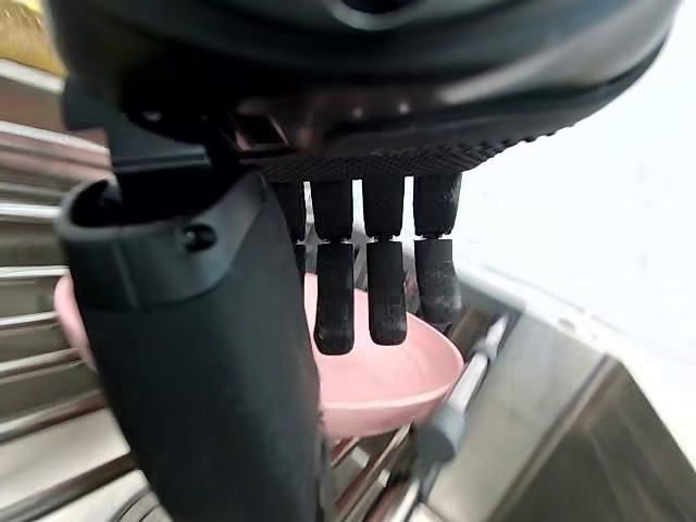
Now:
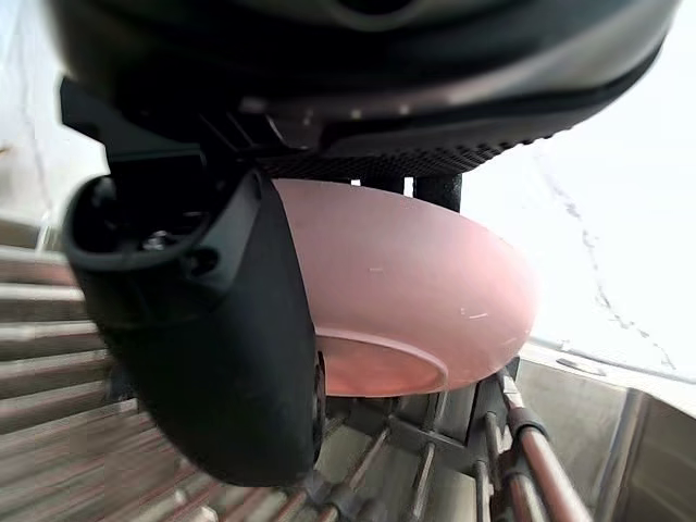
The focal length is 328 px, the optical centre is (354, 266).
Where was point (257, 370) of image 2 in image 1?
on the gripper
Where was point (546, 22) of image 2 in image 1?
on the gripper
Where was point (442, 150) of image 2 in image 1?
on the gripper
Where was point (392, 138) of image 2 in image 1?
on the gripper
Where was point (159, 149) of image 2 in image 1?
on the gripper
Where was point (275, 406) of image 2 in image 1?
on the gripper
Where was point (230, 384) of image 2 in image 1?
on the gripper
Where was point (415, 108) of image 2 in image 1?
on the gripper
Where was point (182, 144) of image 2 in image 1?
on the gripper
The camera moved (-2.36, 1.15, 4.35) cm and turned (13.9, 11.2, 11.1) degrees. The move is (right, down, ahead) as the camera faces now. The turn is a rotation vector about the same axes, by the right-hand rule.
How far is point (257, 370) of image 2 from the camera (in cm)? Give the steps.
Same point in image 1: it moves with the camera, so can't triangulate
Depth by eye ≈ 5.8 cm
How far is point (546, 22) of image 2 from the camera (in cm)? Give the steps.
Same point in image 1: it moves with the camera, so can't triangulate
Depth by eye ≈ 3.8 cm
